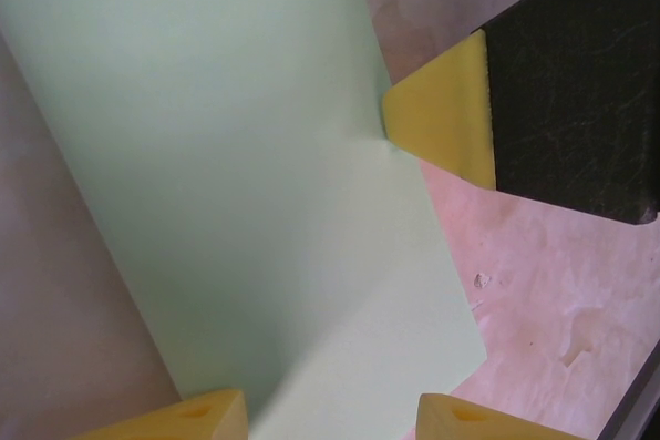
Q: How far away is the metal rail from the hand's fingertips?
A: Roughly 30.2 cm
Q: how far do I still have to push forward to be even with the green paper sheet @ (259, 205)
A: Roughly 3.3 cm
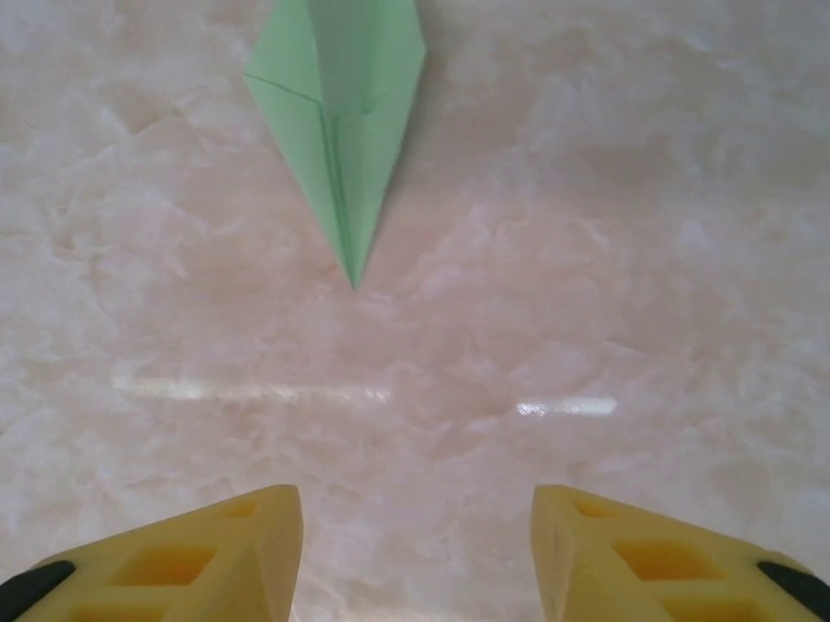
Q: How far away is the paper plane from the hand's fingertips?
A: Roughly 24.3 cm
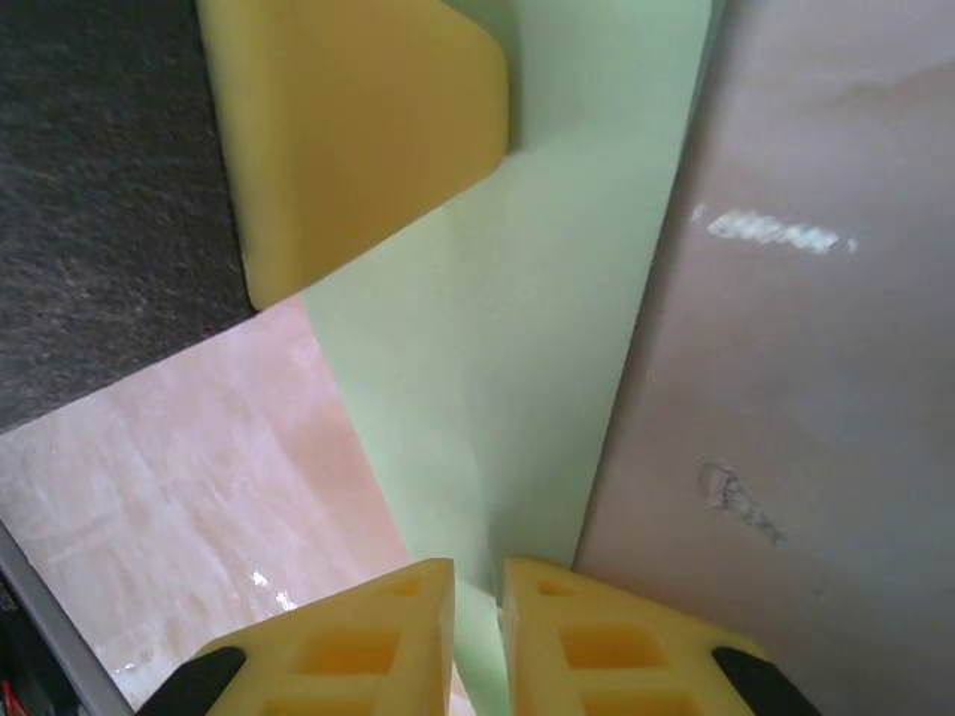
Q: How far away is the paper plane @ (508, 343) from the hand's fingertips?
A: Roughly 3.9 cm
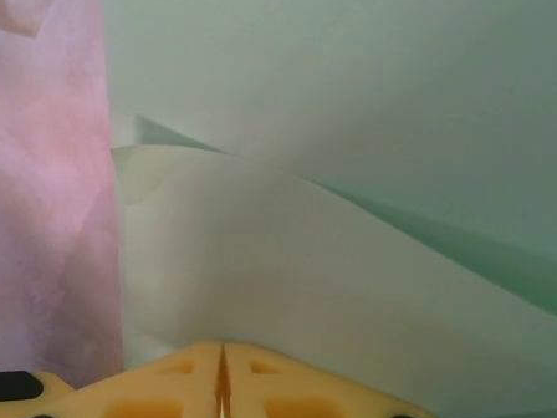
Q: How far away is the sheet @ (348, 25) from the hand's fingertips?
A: Roughly 6.5 cm
